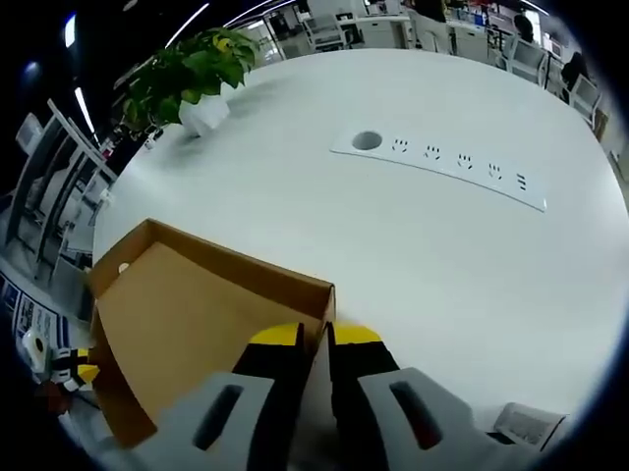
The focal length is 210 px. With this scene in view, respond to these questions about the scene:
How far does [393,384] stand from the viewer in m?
0.05

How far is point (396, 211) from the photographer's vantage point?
192 mm

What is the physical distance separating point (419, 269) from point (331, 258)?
80mm

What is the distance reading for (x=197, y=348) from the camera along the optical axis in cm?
14.6

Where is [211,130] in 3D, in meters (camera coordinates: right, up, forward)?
(-0.281, 0.277, 0.461)

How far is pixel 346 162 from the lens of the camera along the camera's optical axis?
24.5cm

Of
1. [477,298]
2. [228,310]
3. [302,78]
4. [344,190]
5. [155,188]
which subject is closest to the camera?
[477,298]

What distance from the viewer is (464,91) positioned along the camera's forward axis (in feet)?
0.87

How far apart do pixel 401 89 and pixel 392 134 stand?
16.9cm

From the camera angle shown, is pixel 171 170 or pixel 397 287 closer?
pixel 397 287

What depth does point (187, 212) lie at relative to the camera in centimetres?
30.7

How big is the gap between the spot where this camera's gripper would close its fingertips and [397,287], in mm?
65

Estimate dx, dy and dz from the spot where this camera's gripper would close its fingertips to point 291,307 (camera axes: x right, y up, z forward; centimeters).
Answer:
(-3.1, -0.7, 3.5)

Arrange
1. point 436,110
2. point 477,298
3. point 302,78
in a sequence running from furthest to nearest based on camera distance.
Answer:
point 302,78, point 436,110, point 477,298

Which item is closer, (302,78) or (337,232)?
(337,232)

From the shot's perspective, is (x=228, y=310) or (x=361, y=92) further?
(x=361, y=92)

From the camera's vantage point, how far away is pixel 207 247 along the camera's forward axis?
0.18m

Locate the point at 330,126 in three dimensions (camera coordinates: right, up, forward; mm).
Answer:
(24, 168, 297)

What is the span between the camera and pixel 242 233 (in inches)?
9.44

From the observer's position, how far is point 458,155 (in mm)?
200

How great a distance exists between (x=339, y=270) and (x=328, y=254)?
1.9 cm

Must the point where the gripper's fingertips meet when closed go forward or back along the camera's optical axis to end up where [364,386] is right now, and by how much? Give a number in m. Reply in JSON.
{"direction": "back", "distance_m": 0.074}

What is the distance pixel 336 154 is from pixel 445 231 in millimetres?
165

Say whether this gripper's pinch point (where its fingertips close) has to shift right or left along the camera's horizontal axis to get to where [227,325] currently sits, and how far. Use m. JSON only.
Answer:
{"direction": "left", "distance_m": 0.090}

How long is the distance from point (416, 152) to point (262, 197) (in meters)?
0.20

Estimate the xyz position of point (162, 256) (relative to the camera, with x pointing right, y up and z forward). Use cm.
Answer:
(-22.3, -3.6, 24.1)

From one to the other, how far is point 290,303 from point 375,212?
118 millimetres
